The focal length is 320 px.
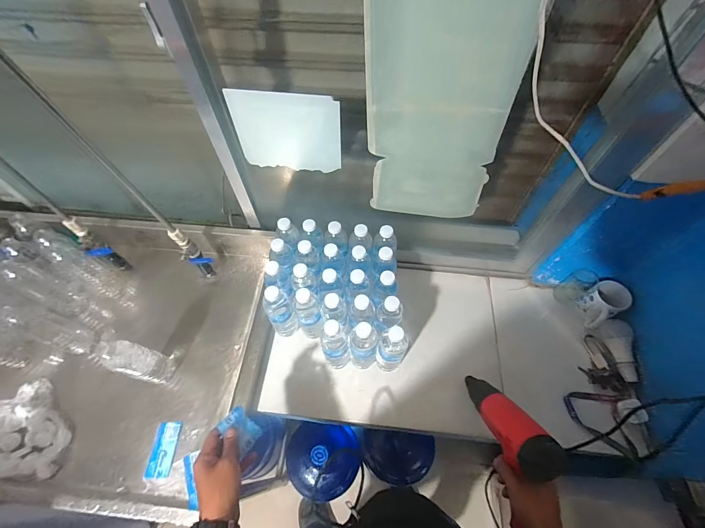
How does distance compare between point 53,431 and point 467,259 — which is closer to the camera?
point 53,431

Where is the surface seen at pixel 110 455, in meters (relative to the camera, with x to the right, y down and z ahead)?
(-0.512, 0.406, 0.682)

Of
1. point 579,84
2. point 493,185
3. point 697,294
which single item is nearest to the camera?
point 697,294

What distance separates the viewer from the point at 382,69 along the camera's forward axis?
0.497 meters

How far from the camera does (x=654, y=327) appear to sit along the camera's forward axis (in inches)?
33.73

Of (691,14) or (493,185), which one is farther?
(493,185)

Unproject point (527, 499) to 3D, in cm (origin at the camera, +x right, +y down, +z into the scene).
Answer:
(27.8, 37.4, 51.2)

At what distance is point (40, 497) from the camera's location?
651 mm

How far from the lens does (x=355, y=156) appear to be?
968mm

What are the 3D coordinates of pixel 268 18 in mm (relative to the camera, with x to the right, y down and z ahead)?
(-183, -536, 702)

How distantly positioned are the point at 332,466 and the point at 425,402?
59.1cm

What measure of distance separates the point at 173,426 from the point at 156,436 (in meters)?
0.036

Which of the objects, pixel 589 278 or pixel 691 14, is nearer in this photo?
pixel 691 14

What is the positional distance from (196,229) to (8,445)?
0.599m

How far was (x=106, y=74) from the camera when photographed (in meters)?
0.866

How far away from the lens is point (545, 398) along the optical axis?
0.815 metres

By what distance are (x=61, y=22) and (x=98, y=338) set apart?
2.499 ft

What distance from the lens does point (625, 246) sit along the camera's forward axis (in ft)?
2.826

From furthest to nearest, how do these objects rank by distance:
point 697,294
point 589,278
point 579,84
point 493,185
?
point 493,185 → point 589,278 → point 579,84 → point 697,294

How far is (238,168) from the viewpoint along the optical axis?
0.740 m

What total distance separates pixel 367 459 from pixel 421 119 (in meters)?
1.121

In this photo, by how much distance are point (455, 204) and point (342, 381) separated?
19.79 inches

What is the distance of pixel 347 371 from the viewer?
81.5 cm
